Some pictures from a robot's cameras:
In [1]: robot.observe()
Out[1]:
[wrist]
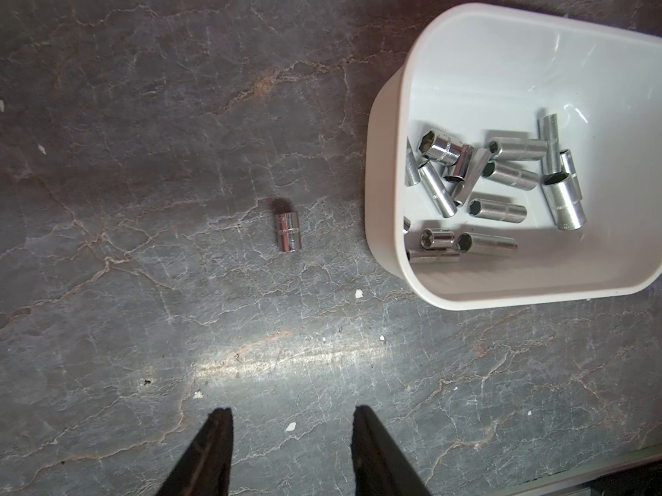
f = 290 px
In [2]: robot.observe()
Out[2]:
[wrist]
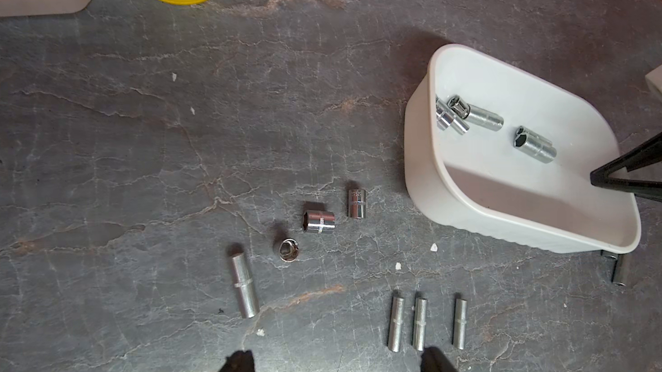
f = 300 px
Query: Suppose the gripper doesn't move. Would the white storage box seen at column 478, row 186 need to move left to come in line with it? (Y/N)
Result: Y
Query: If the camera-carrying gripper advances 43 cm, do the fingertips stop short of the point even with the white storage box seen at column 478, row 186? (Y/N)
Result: N
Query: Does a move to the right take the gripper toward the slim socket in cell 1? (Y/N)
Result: Y
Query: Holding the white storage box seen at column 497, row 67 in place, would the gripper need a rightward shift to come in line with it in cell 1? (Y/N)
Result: Y
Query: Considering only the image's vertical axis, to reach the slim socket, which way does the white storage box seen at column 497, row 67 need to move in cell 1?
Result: down
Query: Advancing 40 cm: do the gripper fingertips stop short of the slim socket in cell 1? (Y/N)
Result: N
